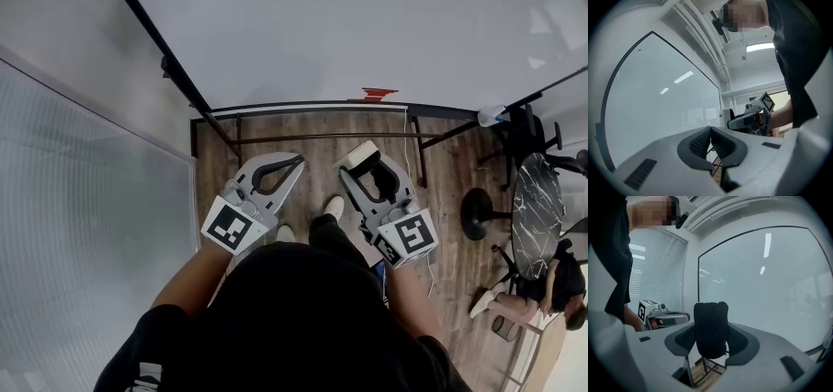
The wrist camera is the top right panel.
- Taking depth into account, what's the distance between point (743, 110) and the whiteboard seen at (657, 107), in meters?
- Roughly 2.813 m in a straight line.
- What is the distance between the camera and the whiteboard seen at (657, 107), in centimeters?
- I'd estimate 21.8 cm.
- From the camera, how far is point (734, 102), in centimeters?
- About 248.5 cm.
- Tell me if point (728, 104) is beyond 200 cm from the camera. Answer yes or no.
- Yes
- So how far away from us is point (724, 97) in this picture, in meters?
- I'd estimate 2.885 m.
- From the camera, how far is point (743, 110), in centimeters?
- I'd say 235.1 cm.
